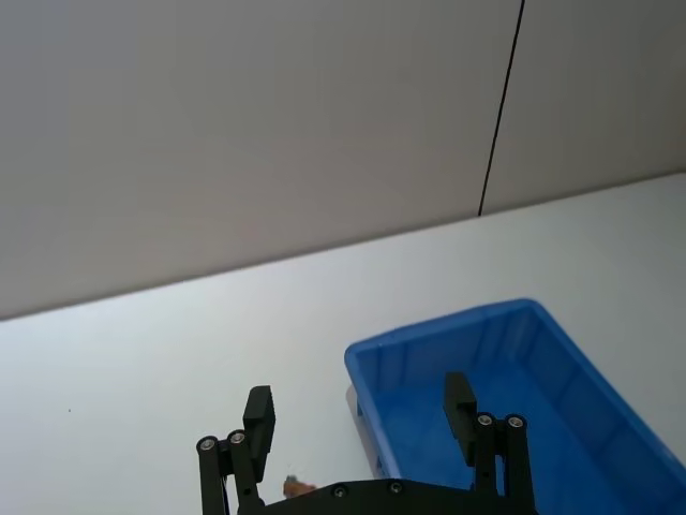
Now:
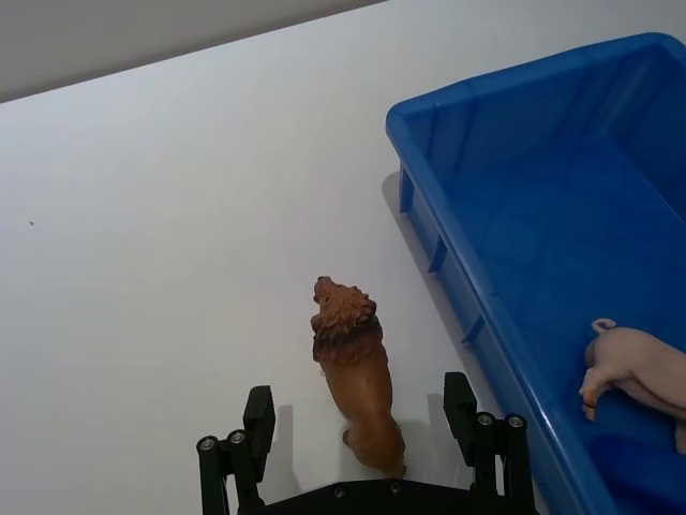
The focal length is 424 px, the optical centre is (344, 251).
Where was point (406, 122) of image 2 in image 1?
[357, 357]
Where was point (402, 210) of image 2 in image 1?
[359, 414]
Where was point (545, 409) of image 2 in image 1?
out of view
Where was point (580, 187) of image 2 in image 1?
[493, 400]
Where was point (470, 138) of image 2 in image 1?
[407, 364]
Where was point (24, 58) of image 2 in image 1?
[93, 275]
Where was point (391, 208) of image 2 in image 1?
[351, 411]
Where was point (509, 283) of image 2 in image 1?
[436, 481]
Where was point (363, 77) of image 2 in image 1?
[339, 301]
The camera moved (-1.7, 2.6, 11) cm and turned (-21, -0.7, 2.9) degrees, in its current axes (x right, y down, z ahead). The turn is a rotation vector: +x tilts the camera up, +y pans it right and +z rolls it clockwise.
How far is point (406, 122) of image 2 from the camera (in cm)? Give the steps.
In image 1: (357, 357)
Lens distortion: small
With the camera's turn undone = (357, 357) rotated by (21, 0.7, -2.9) degrees = (363, 198)
Disparity in y = 198 − 122 = 76 px
Pixels from centre = 198 − 251 = -53 px
Depth = (focal length × move down − pixels from centre × move ahead) / disparity = (424 × 2.6 − (-53) × 11) / 76 = (1102.4 − (-583)) / 76 = 1685.4 / 76 = 22.2 cm
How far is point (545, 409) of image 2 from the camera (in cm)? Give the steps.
In image 1: out of view, so can't triangulate
Depth ≈ 14.5 cm
